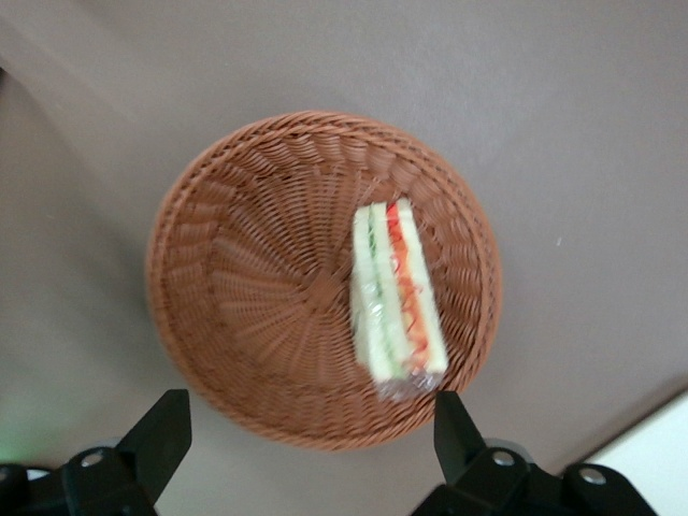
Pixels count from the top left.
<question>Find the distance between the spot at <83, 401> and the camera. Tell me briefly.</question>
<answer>The range from the camera to the spot at <83, 401> is 46.0 cm.</answer>
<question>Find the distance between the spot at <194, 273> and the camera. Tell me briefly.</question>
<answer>The range from the camera to the spot at <194, 273> is 37.7 cm.</answer>
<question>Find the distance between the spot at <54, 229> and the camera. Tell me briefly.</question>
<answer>The range from the camera to the spot at <54, 229> is 40.5 cm.</answer>
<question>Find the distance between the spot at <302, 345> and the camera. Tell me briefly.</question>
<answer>The range from the camera to the spot at <302, 345> is 39.8 cm.</answer>
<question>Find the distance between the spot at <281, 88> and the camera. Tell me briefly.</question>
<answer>The range from the camera to the spot at <281, 88> is 35.0 cm.</answer>
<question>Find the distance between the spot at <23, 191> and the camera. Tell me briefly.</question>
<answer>The range from the camera to the spot at <23, 191> is 39.7 cm.</answer>
